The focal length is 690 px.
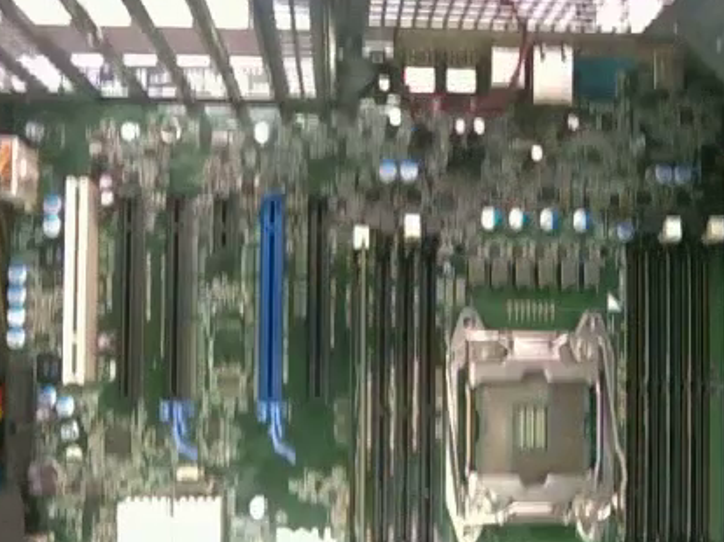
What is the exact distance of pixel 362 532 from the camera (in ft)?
0.963

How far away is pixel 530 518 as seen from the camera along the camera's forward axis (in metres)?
0.296

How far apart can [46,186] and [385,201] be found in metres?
0.150

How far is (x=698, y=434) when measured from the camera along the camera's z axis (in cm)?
30.4

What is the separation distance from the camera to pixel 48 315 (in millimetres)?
300

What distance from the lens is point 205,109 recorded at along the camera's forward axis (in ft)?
1.033

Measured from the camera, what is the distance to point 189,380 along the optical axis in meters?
0.299

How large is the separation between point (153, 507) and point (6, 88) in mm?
188

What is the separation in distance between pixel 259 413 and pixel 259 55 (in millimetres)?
144

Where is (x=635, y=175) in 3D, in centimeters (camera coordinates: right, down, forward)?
(12.6, -4.3, 32.0)

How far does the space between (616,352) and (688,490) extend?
0.070 metres

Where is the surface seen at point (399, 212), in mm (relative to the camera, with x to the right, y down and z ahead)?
(17, -26, 312)

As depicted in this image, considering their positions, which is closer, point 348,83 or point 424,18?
point 424,18

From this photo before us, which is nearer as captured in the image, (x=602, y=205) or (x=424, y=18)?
(x=424, y=18)

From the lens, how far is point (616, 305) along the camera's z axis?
31.2 cm

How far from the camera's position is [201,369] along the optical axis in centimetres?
30.1

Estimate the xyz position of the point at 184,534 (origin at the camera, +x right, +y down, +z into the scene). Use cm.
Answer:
(-7.6, 11.3, 28.5)

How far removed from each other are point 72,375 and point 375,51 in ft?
0.609

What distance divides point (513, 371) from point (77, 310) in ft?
0.619

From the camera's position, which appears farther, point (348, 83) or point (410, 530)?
point (348, 83)

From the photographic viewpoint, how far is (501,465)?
298 mm
